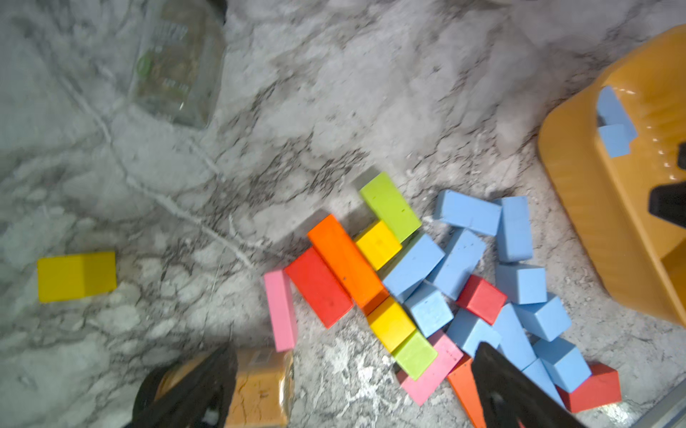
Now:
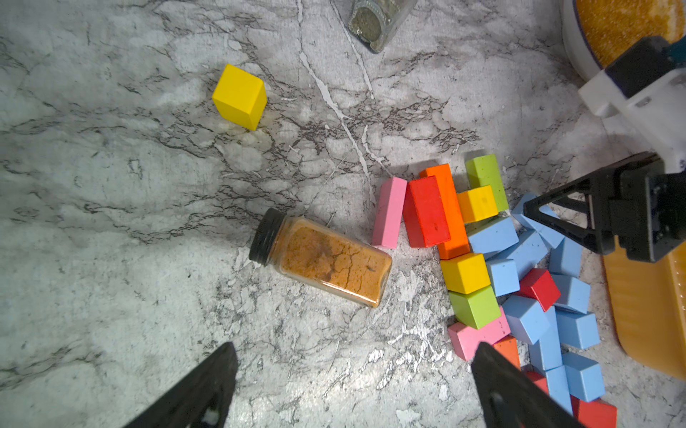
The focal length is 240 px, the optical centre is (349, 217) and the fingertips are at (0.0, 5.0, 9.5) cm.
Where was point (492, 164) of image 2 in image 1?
[385, 185]
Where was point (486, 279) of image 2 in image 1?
[409, 325]
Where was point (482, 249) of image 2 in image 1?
[401, 287]
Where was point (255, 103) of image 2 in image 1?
[85, 280]
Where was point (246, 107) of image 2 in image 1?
[78, 291]
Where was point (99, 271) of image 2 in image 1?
out of view
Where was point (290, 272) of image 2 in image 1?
out of view
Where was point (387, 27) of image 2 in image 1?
[194, 97]
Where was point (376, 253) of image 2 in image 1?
[265, 374]
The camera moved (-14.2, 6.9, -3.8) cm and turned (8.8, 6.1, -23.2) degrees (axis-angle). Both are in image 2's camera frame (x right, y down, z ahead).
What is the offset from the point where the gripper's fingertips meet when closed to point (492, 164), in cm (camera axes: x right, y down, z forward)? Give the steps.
Match in image 1: (385, 185)
Lens distortion: small
Corrected for the turn = (385, 185) rotated by (-8.8, -6.1, 23.2) degrees = (362, 233)
Shift in x = 362 − 492 = -130 px
Pixels from centre = 362 − 349 = 13 px
Depth = (focal length × move right − pixels from centre × move ahead) ÷ shift = (240 × (-14.2) − 13 × (-3.8)) ÷ (-130) = (-3408 − (-49.4)) ÷ (-130) = -3358.6 ÷ (-130) = 25.8 cm
Right of the camera ≈ 15.3 cm
Down from the camera ≈ -5.3 cm
Offset = (right, down, depth) − fingertips = (15.3, -5.3, 25.8) − (0.0, 5.0, 9.5) = (15.3, -10.3, 16.3) cm
Would closing now pinch that exact spot? no
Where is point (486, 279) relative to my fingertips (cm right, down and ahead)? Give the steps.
Match in image 1: (409, 325)
Lens distortion: small
Corrected for the turn = (409, 325) rotated by (-8.8, -6.1, 23.2) degrees = (329, 382)
Shift in x = 329 − 486 = -157 px
Pixels from centre = 329 − 349 = -20 px
Depth = (focal length × move right − pixels from centre × move ahead) ÷ shift = (240 × (-14.2) − (-20) × (-3.8)) ÷ (-157) = (-3408 − 76) ÷ (-157) = -3484 ÷ (-157) = 22.2 cm
Right of the camera ≈ 12.6 cm
Down from the camera ≈ 5.3 cm
Offset = (right, down, depth) − fingertips = (12.6, 5.3, 22.2) − (0.0, 5.0, 9.5) = (12.6, 0.3, 12.7) cm
Would closing now pinch that exact spot? no
